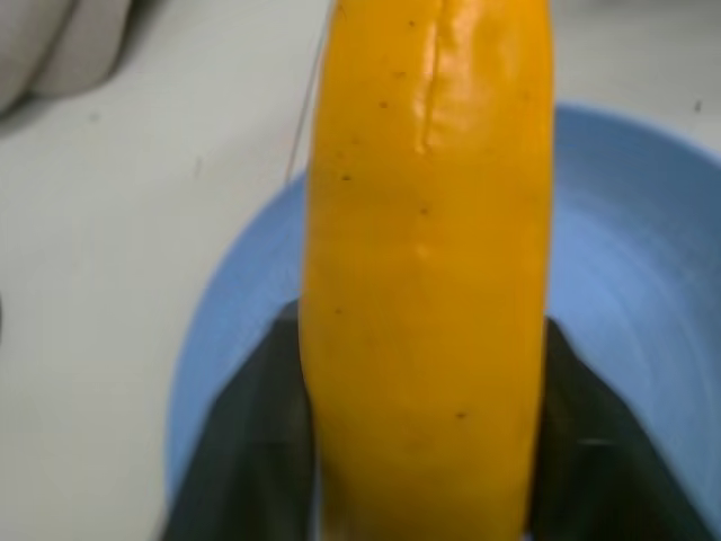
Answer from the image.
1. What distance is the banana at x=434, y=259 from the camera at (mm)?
59 mm
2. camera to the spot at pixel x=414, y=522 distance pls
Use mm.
61 mm
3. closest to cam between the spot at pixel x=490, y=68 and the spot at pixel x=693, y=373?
The spot at pixel x=490, y=68
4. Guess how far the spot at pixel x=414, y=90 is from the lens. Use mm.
61 mm
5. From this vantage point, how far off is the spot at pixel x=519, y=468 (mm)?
62 mm
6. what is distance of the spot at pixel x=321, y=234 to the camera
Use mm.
66 mm
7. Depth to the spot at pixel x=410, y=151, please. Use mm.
60 mm
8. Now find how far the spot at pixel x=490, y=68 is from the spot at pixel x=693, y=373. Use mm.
107 mm
